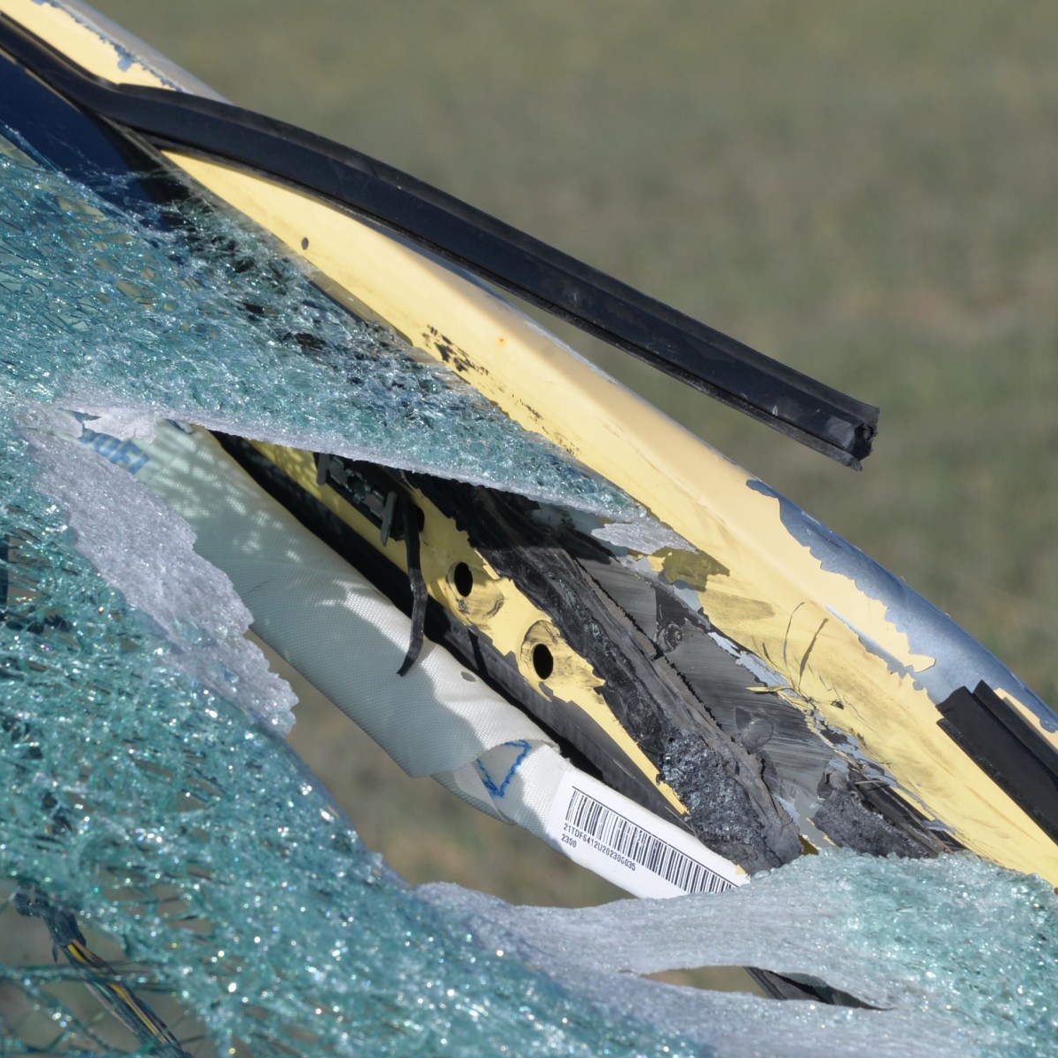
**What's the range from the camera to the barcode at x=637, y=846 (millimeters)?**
It's 771 mm away.

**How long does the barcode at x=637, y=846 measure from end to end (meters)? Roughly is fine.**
I'd put the barcode at x=637, y=846 at 0.07 m.

